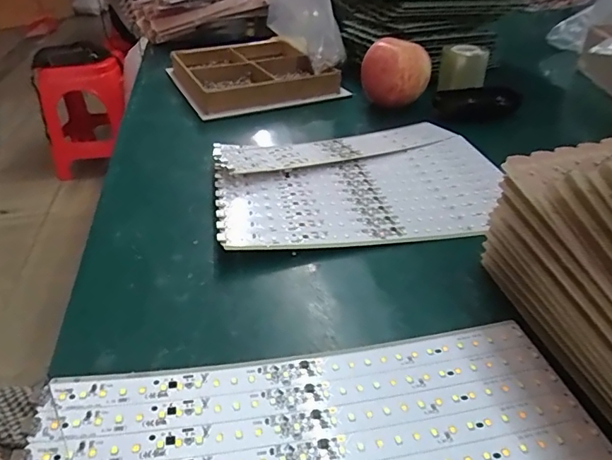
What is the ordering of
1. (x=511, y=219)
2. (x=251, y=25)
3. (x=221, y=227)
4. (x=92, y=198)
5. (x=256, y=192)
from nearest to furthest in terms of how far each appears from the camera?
(x=511, y=219) → (x=221, y=227) → (x=256, y=192) → (x=251, y=25) → (x=92, y=198)

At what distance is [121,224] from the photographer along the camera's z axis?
405 mm

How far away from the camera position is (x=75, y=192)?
1981mm

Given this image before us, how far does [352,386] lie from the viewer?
27.1cm

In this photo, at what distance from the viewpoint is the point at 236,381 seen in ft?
0.888

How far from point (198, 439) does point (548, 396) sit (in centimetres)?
19.2

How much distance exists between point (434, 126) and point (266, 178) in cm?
25.1

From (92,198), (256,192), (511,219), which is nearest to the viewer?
(511,219)

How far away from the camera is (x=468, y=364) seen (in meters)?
0.283

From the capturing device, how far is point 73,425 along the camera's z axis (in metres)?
0.238

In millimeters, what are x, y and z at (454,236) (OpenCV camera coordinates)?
(125, 6, 395)

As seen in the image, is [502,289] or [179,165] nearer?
[502,289]

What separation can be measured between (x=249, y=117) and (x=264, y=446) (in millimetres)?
464

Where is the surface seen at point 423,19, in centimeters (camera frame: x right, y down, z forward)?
(17.3, -31.0, 69.2)

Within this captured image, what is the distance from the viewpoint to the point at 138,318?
32.0 cm

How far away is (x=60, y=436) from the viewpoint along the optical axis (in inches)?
9.15

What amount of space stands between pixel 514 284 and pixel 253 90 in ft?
1.504

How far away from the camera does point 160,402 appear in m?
0.255

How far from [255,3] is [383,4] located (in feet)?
0.969

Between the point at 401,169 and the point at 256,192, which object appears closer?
the point at 256,192

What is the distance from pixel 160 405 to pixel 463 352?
7.12 inches

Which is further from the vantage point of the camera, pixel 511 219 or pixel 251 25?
pixel 251 25

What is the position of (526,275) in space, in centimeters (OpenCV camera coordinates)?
(14.1, 2.9, 29.9)
